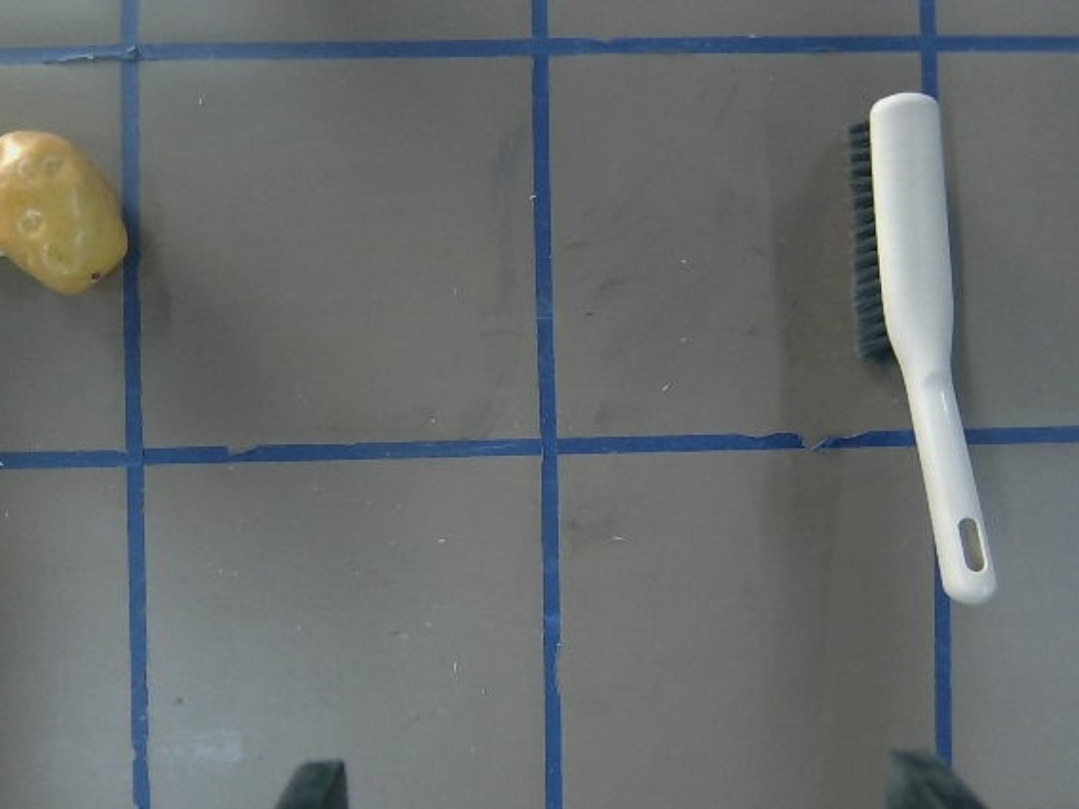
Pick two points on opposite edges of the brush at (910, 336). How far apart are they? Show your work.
Actual size ≈ 24.1 cm
Edges: (881, 99), (936, 548)
Size in the image = √((936 − 881)² + (548 − 99)²) = 452 px
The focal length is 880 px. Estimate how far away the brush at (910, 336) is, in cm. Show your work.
Depth = focal length × actual size ÷ size in the image = 880 × 24.1 ÷ 452 = 46.9 cm
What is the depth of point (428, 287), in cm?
52.2
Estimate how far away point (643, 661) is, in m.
0.528
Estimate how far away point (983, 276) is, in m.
0.532
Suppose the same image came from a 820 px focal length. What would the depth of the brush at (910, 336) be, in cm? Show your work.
Depth = focal length × actual size ÷ size in the image = 820 × 24.1 ÷ 452 = 43.7 cm
